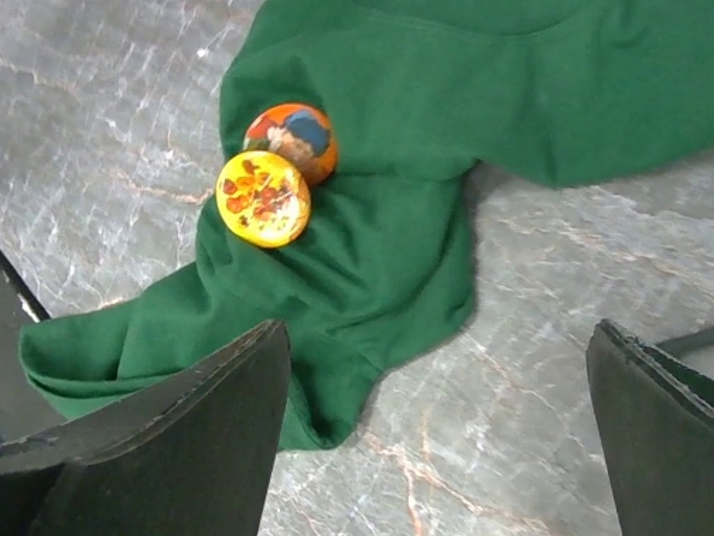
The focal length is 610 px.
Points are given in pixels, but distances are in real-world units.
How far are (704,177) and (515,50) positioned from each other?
3.95 inches

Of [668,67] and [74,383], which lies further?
[74,383]

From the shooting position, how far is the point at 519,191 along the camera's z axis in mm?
277

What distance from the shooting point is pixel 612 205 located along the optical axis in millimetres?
261

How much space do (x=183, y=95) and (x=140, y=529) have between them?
0.992ft

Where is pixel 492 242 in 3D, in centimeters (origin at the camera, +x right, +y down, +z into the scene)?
(6.4, -1.2, 27.8)

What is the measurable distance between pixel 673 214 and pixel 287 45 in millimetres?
185

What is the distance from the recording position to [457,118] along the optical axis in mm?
249

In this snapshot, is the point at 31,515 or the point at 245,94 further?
the point at 245,94

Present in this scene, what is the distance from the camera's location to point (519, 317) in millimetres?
270

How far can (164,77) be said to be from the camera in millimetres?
353

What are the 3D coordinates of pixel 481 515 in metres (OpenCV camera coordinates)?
(0.055, 0.109, 0.265)

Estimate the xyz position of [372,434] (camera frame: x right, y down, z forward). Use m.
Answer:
(0.008, 0.078, 0.287)

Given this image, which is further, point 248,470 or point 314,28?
point 314,28

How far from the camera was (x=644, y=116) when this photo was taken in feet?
0.793

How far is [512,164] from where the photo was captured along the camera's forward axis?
0.254 m

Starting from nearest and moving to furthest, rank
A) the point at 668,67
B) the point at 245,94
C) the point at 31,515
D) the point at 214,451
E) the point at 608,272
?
the point at 31,515, the point at 214,451, the point at 668,67, the point at 608,272, the point at 245,94

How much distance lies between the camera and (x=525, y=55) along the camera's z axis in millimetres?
257

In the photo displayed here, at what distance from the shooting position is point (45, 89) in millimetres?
380

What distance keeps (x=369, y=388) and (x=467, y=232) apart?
8.5 cm

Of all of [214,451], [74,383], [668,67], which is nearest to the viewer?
[214,451]

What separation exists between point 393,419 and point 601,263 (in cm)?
11.9

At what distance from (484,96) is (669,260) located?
0.108 m
